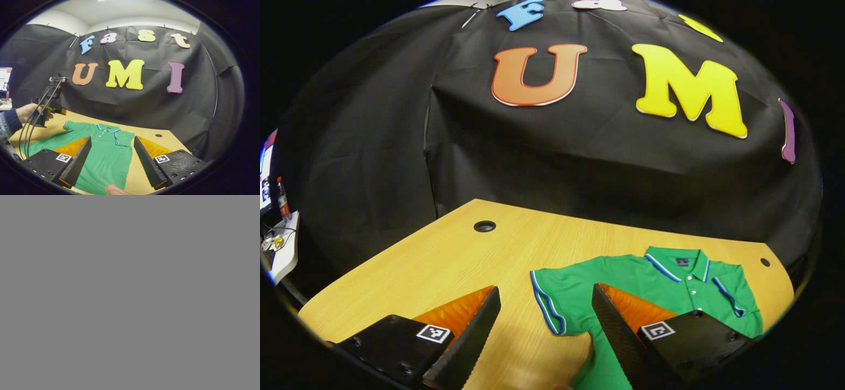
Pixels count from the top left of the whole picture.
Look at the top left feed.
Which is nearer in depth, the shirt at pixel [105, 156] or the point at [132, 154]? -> The shirt at pixel [105, 156] and the point at [132, 154] differ in depth, and the closer of them is the shirt at pixel [105, 156].
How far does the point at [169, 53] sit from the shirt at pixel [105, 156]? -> The real-world distance between the shirt at pixel [105, 156] and the point at [169, 53] is approximately 39.2in.
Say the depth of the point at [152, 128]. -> From where the picture was taken, the point at [152, 128] is about 27.6in away.
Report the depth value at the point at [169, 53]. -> The point at [169, 53] appears at a camera distance of 26.8in.
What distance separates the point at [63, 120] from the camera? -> The camera is separated from the point at [63, 120] by 20.8in.
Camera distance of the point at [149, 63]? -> The distance between the lens and the point at [149, 63] is 28.2in.
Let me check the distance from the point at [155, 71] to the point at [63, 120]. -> The 3D distance between the point at [155, 71] and the point at [63, 120] comes to 35.4in.
